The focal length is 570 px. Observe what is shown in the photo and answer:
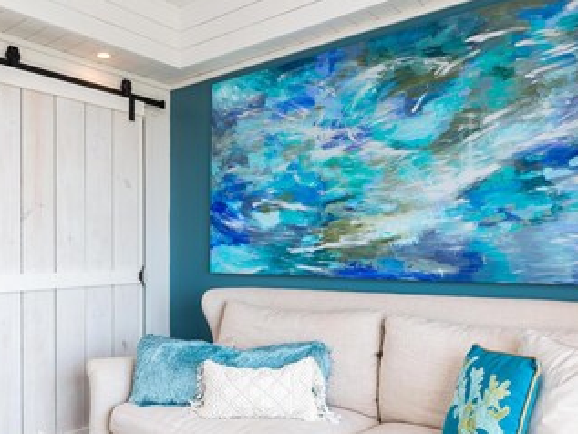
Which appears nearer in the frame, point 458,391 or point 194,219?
point 458,391

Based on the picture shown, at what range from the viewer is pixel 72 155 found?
10.9 feet

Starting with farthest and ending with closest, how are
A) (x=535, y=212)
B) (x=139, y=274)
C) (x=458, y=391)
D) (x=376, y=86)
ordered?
(x=139, y=274) → (x=376, y=86) → (x=535, y=212) → (x=458, y=391)

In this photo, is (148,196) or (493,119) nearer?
(493,119)

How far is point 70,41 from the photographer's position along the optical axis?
3104mm

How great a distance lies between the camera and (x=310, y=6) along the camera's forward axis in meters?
2.97

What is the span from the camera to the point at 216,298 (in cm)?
318

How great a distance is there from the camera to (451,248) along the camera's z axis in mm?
2661

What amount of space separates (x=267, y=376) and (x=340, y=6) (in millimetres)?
1825

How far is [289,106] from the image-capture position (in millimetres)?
3257

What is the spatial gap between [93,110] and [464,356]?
8.41ft

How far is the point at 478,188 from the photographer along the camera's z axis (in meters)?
2.58

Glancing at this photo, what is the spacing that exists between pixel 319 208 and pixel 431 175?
649 millimetres

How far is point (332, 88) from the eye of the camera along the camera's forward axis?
3.09 meters

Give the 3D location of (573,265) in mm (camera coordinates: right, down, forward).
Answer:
(1139, 197, 2363)

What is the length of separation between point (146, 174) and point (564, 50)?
8.42 ft

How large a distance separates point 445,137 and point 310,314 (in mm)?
1036

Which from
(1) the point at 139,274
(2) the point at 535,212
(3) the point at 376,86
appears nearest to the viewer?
(2) the point at 535,212

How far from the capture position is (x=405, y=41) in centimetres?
284

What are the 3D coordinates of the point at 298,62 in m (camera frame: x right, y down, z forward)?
(0.04, -0.87, 3.23)

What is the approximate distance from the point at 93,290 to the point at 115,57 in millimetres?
1430

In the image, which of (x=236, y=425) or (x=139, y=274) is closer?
(x=236, y=425)

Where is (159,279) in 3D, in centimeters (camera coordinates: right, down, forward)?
(-91, 44, 389)
